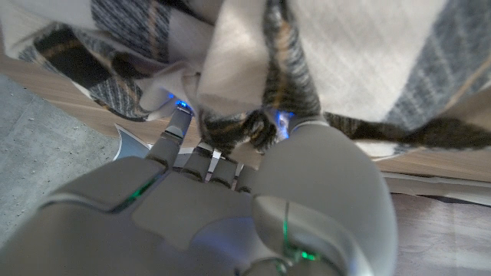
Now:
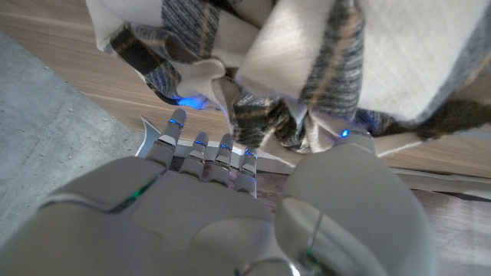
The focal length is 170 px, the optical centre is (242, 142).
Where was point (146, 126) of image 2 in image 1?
[121, 134]
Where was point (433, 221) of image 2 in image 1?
[416, 225]
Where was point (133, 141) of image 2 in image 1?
[111, 149]
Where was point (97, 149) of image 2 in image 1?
[67, 161]
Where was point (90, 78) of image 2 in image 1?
[51, 85]
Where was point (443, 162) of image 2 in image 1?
[425, 166]
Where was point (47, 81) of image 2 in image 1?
[0, 88]
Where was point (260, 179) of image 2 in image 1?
hidden
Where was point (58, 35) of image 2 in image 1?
out of view
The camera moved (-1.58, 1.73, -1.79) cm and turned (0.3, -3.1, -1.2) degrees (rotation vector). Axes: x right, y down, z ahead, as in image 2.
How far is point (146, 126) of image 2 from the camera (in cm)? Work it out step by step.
Same point in image 1: (121, 134)
Lens distortion: small
Without the rotation = (121, 134) rotated by (-0.3, 3.1, 1.2) degrees = (135, 133)
Shift in x = 135 - 146 = -11 px
Pixels from centre = 135 - 242 = -107 px
Depth = (focal length * move right - pixels from centre * move ahead) / shift = (170 * (-1.58) - (-107) * (-1.79)) / (-11) = (-268.6 - 191.53) / (-11) = -460.13 / (-11) = 41.8 cm
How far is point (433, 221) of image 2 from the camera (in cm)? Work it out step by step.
Same point in image 1: (416, 225)
Lens distortion: small, but non-square pixels can throw off triangulation
Depth ≈ 32.6 cm
